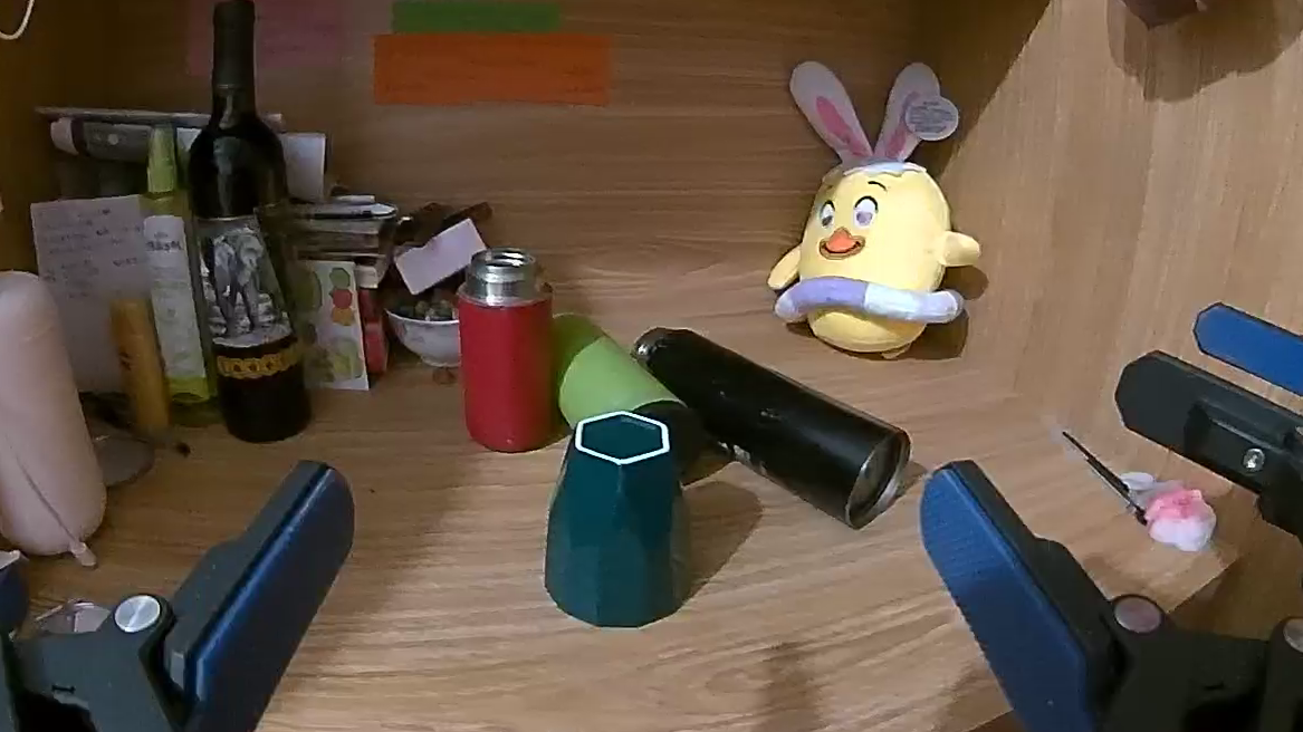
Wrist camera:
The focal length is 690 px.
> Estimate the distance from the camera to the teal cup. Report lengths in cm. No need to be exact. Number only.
29
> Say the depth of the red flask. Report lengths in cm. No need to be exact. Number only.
42
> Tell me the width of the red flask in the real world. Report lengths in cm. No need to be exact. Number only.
6
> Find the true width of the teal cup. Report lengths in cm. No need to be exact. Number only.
6
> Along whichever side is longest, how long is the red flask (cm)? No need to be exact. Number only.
13
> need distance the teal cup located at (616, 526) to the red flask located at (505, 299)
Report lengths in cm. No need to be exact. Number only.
18
